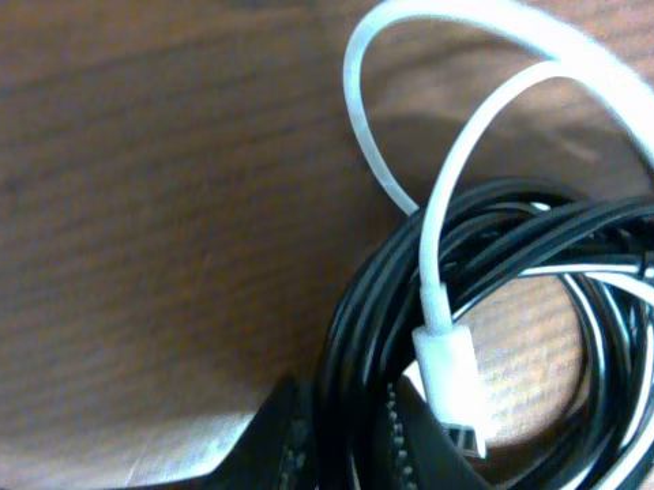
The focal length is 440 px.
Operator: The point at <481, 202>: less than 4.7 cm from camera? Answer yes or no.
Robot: No.
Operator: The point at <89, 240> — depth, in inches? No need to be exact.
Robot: 3 in.
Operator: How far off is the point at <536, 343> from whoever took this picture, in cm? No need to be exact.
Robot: 11 cm.
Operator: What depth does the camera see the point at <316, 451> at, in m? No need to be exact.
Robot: 0.08 m.
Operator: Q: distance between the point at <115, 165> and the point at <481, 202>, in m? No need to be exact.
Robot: 0.07 m.
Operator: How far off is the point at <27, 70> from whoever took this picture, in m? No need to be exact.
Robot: 0.08 m.
